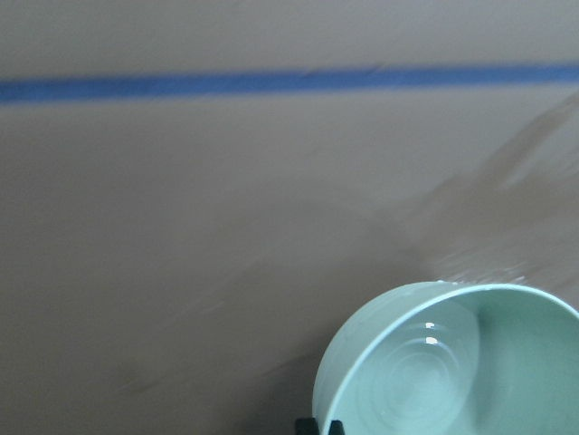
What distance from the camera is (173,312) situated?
186 mm

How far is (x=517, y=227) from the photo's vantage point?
0.212 metres

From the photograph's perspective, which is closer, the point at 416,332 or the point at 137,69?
the point at 137,69

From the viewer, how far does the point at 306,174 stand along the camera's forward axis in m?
0.191

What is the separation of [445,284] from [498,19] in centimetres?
12.9

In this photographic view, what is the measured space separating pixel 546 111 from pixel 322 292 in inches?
5.64

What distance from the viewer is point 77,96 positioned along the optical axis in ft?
0.564

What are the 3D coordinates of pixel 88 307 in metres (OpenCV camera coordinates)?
(-0.086, 0.038, 0.180)

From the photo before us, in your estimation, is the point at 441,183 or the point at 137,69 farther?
the point at 441,183

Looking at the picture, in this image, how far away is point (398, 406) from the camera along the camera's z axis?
20.3 cm

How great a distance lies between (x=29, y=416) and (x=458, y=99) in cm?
24.0

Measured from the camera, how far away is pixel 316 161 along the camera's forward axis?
0.191m

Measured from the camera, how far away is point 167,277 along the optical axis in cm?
18.5

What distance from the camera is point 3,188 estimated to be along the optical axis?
17.1 cm

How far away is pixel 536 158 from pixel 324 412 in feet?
0.524

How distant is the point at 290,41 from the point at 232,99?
0.036 metres

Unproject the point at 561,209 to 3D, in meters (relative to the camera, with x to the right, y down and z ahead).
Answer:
(0.139, -0.005, 0.214)

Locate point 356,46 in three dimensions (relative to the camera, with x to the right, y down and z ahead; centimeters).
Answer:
(3.0, -7.8, 19.0)

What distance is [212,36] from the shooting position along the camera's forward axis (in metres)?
0.178

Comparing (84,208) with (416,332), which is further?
(416,332)

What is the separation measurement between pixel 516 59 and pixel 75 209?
0.215m
